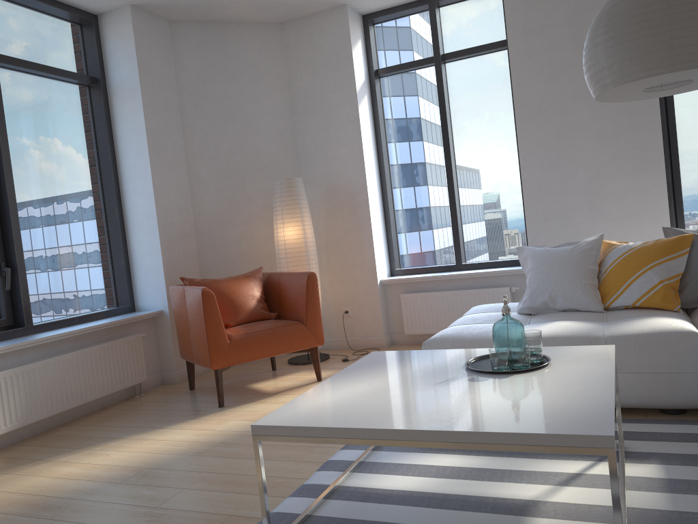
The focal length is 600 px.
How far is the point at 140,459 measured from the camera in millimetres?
3109

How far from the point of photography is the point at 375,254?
530 centimetres

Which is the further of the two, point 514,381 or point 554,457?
point 554,457

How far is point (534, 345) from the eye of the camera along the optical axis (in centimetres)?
234

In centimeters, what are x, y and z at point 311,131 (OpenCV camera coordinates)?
(-34, -118, 544)

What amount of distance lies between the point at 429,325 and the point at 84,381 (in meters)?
2.72

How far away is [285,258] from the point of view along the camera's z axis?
499 centimetres

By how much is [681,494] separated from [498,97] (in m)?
3.84

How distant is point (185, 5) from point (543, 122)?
117 inches

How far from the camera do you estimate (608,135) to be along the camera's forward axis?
4.47m

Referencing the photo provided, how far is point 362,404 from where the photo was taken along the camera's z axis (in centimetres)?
206

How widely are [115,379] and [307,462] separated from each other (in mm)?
2115

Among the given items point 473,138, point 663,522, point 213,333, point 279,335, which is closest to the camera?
point 663,522

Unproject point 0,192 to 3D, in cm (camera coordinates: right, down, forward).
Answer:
(-232, -46, 402)

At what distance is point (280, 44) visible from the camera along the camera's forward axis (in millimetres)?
5463

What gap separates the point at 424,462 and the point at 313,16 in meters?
4.13

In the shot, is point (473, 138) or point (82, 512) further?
point (473, 138)

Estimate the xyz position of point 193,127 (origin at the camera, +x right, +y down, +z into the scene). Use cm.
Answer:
(-134, -116, 519)

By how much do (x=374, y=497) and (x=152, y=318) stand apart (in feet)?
10.1

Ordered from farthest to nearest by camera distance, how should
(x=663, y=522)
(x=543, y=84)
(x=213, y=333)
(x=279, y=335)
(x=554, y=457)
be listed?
(x=543, y=84) → (x=279, y=335) → (x=213, y=333) → (x=554, y=457) → (x=663, y=522)

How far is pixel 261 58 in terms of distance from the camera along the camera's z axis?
5403 mm

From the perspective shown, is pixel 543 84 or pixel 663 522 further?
pixel 543 84

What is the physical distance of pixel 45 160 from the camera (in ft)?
14.5
